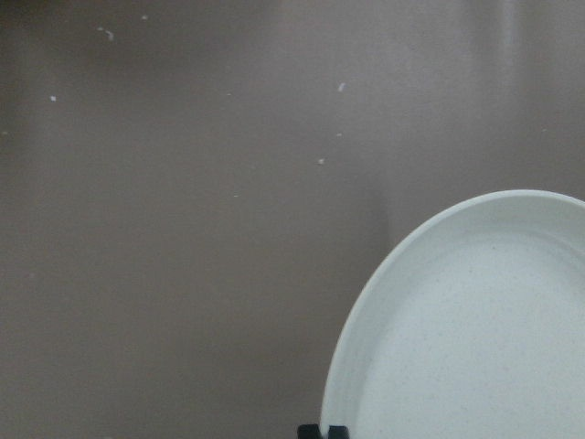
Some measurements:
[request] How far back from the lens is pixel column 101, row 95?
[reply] Somewhere near 26.8 cm.
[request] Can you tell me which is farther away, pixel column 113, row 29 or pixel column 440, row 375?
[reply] The farther one is pixel column 113, row 29.
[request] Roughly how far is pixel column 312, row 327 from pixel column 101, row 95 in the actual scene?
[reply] Somewhere around 20.4 cm.
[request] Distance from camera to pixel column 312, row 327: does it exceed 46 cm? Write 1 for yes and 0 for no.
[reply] 0
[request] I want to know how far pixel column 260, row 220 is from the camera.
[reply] 28.7 cm or so.
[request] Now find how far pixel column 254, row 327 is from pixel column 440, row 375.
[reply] My estimate is 12.8 cm.
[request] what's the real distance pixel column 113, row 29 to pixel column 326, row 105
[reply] 15.0 cm
